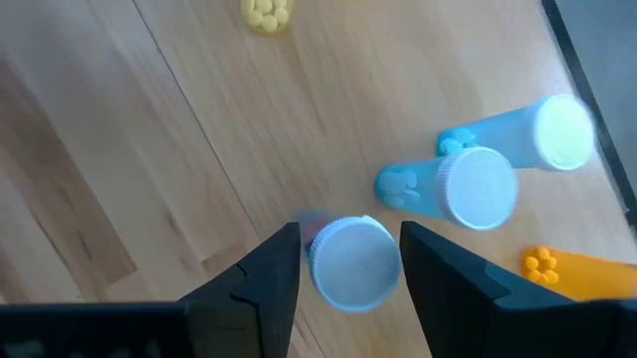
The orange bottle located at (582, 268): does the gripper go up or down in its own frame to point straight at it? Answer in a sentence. For pointing at the orange bottle located at (582, 268), the required vertical shift in the tool frame is down.
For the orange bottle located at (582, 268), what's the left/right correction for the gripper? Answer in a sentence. The lateral shift required before the jaws line up with the orange bottle located at (582, 268) is 11.4 cm to the right.
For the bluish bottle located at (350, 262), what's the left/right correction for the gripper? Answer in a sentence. The lateral shift required before the jaws line up with the bluish bottle located at (350, 262) is 0.3 cm to the left.
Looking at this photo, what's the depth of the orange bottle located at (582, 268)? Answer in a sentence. From where the picture was taken, the orange bottle located at (582, 268) is about 15.5 cm away.
